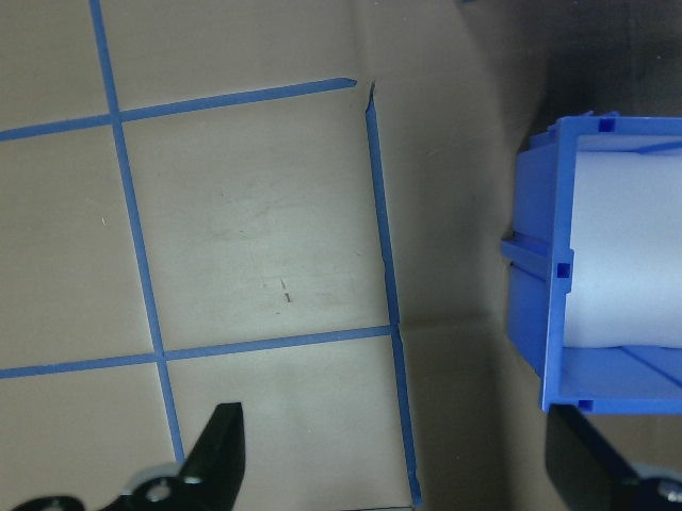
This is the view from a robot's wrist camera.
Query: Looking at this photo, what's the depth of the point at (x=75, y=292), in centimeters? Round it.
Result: About 44 centimeters.
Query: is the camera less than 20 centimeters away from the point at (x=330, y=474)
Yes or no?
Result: No.
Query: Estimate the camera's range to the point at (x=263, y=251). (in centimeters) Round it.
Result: About 43 centimeters.
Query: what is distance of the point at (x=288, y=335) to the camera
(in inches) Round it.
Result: About 17 inches.
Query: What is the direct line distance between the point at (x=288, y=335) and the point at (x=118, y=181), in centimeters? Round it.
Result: About 20 centimeters.
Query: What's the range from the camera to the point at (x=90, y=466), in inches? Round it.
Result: About 18 inches.
